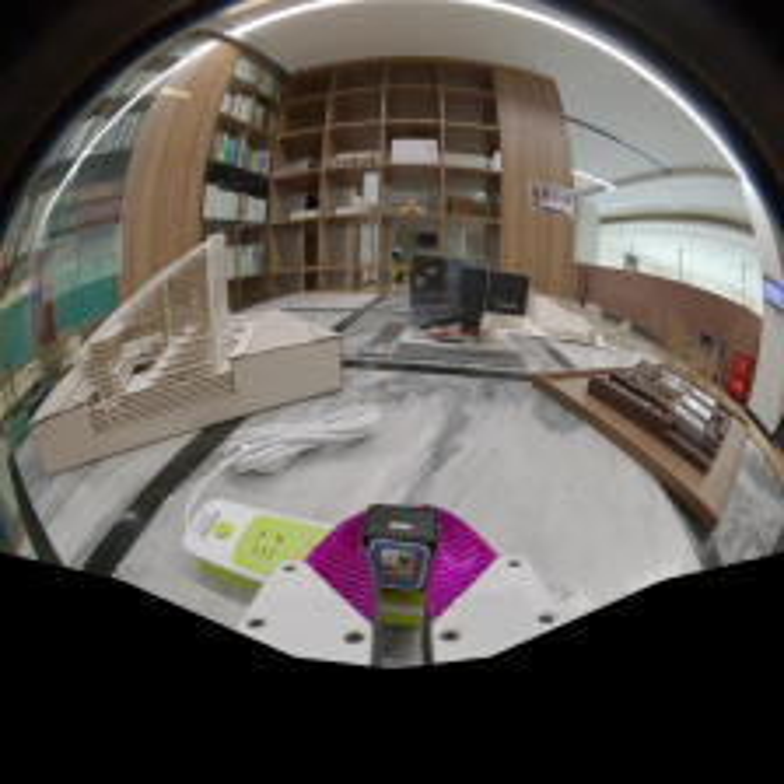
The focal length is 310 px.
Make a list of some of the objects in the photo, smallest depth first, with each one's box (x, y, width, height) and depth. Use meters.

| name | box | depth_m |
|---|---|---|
| white green power strip | [182, 497, 150, 95] | 0.173 |
| black computer monitor | [486, 273, 42, 42] | 0.620 |
| black computer monitor | [458, 262, 36, 74] | 0.638 |
| black computer monitor | [410, 256, 80, 70] | 0.790 |
| white box | [392, 140, 46, 24] | 2.118 |

